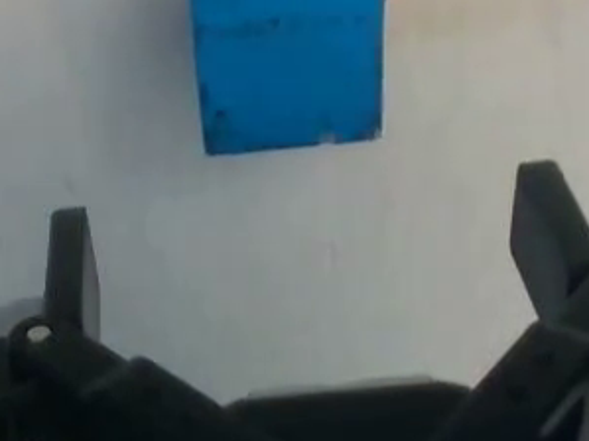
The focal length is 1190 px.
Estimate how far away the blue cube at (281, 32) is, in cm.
30.1
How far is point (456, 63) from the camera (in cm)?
41.8
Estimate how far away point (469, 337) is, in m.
0.484
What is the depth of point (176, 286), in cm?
47.1
